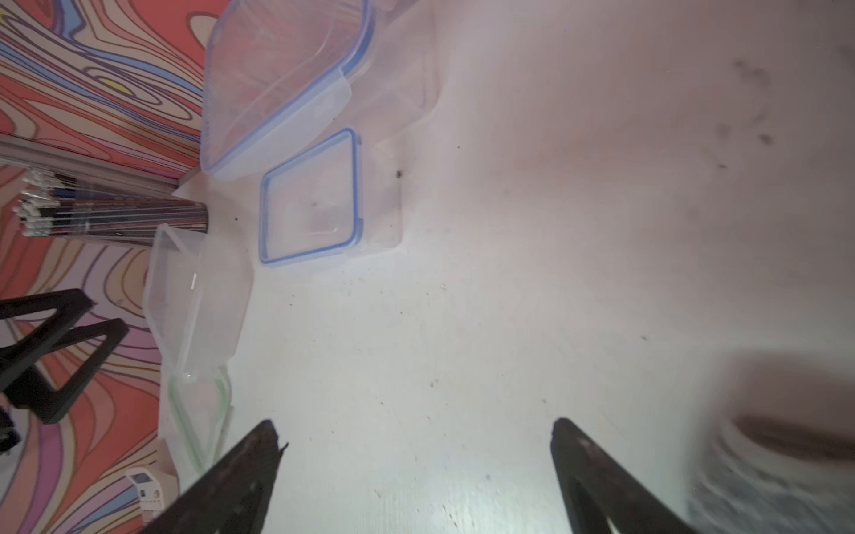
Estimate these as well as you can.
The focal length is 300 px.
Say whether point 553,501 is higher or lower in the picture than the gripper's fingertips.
lower
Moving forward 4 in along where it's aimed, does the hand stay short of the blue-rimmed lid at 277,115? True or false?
true
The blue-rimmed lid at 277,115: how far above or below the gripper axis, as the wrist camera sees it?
up by 3.2 in
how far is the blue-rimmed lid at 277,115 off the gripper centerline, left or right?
left by 4.0 in
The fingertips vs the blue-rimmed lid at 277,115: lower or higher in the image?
lower
